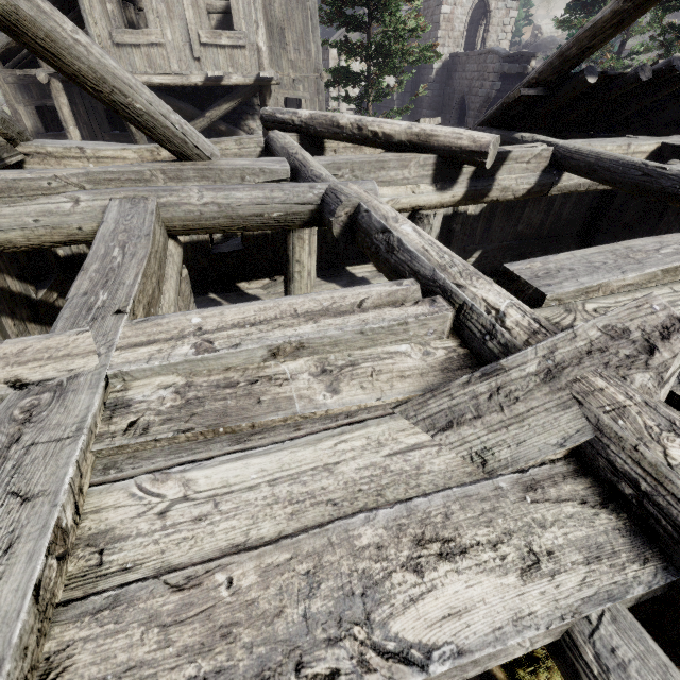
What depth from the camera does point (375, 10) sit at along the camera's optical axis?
48.8ft

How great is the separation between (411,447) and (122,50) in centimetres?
1385

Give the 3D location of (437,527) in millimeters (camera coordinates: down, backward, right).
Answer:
(574, -1040, 297)

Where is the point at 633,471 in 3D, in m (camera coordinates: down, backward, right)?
(0.42, -1.08, 0.93)

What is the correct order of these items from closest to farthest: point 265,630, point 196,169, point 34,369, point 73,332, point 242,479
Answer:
point 265,630 → point 242,479 → point 34,369 → point 73,332 → point 196,169

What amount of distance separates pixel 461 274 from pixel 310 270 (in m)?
4.08

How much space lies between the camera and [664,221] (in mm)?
8773

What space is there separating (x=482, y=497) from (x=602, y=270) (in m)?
1.73

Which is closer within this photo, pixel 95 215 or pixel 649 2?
pixel 95 215

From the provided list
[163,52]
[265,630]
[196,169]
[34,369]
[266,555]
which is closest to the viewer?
[265,630]

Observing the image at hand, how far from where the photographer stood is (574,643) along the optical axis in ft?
2.95

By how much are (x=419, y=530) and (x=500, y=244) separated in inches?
420

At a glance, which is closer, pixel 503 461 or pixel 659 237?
pixel 503 461

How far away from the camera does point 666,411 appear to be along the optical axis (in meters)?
1.14

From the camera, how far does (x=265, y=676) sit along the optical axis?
802 millimetres

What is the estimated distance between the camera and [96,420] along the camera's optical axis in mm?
1288

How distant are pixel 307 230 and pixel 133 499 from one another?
471cm

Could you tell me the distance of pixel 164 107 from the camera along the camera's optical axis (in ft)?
13.0

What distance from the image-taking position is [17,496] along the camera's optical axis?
101 centimetres

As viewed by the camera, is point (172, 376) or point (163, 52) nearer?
point (172, 376)

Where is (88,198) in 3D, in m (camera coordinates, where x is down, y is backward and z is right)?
(-1.26, -3.02, -2.23)

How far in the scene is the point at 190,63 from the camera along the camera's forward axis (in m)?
10.3

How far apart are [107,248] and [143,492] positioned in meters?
1.88
